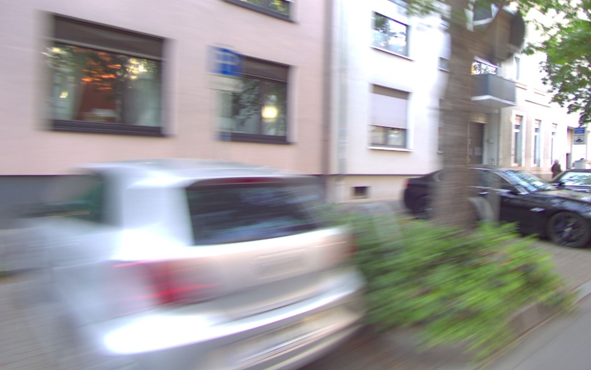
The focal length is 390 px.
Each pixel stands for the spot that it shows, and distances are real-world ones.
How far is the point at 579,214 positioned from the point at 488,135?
11.8 meters

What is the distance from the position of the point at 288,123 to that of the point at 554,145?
18766 mm

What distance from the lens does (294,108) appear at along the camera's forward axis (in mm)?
10076

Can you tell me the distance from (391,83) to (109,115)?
8.27 meters

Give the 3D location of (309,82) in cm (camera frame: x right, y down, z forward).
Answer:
(38, -261, 1029)

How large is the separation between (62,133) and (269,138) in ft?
14.6

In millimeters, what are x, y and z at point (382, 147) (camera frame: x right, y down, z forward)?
(2721, -1147, 12196)

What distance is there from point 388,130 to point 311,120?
344 cm

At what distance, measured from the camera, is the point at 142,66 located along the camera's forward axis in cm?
834

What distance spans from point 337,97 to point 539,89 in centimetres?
1483

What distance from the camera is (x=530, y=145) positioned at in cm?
1953

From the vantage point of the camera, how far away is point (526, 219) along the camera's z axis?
7782mm

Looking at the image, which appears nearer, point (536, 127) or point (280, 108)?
point (280, 108)

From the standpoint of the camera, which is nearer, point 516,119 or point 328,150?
point 328,150

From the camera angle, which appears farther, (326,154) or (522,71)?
(522,71)

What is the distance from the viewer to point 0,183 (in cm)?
652

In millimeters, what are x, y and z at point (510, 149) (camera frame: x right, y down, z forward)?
(10121, -1615, 18132)

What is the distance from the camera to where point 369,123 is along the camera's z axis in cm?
1182

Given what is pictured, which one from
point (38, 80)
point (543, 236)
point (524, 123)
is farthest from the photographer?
point (524, 123)

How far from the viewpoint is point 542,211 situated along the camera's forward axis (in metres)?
7.43

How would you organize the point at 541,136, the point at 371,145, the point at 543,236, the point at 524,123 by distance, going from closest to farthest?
the point at 543,236 → the point at 371,145 → the point at 524,123 → the point at 541,136

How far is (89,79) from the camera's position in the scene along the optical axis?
12.2 m

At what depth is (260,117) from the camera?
9658mm
